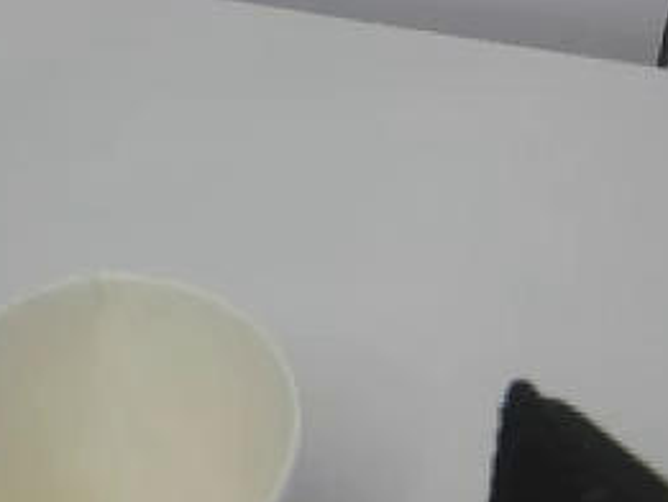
Let me know the depth of the spot at pixel 359,157. In inches, please. Answer: 17.3 in.
How far from the camera would you say the spot at pixel 121,439 is in inches? Answer: 10.2 in.
Estimate the extra distance from the camera to the spot at pixel 221,65 compared with the spot at pixel 193,295. In inches, please. Answer: 9.9 in.
Guess how far the spot at pixel 24,498 is from the lens. In inches, please. Answer: 9.7 in.
Would you say the spot at pixel 413,154 lies more than 10 in from where the camera is? Answer: Yep.
